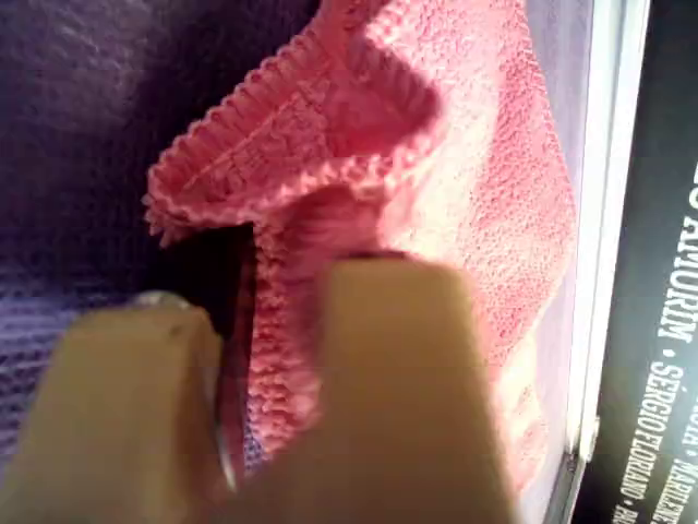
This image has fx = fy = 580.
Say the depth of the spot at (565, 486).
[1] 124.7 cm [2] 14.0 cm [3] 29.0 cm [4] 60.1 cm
4
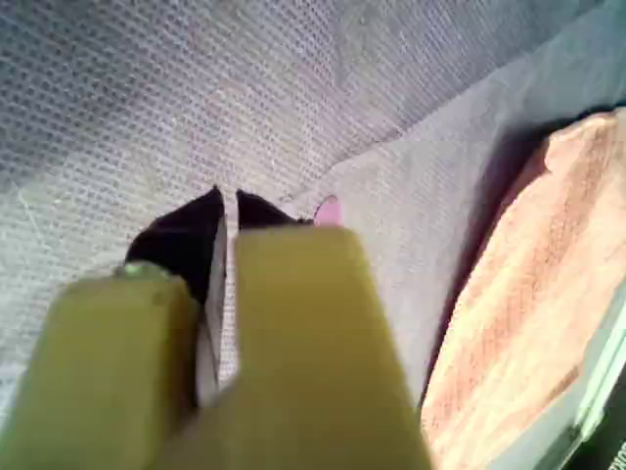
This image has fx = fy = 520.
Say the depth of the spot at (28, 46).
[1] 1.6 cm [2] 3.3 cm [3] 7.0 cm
3
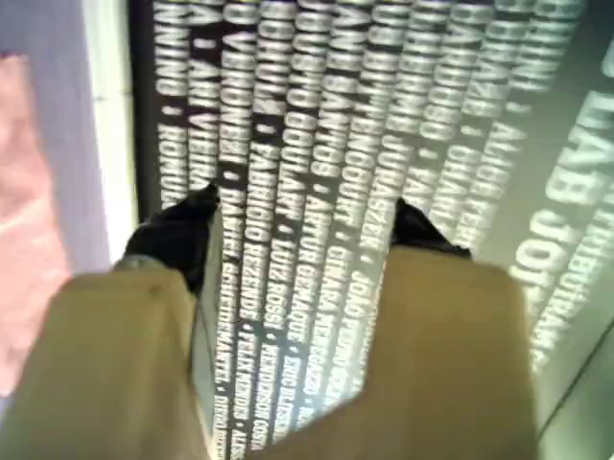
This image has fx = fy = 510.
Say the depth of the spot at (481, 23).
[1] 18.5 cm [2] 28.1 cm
2
